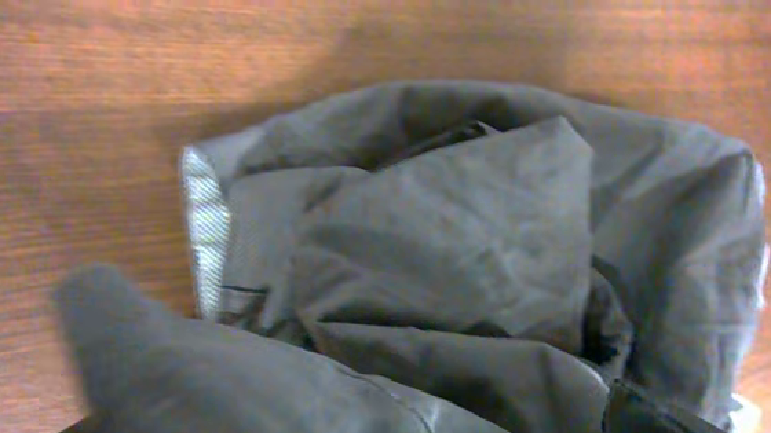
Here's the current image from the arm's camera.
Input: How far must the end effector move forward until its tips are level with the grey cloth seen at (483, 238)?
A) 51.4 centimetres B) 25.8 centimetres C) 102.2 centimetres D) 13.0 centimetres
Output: D)
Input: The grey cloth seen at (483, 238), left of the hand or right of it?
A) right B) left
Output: A)
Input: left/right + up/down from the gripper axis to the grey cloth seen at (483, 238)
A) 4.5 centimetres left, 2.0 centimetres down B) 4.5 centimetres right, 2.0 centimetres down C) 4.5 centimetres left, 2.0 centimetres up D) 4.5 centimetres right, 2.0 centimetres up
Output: B)
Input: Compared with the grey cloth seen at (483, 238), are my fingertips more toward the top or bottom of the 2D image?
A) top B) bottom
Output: B)
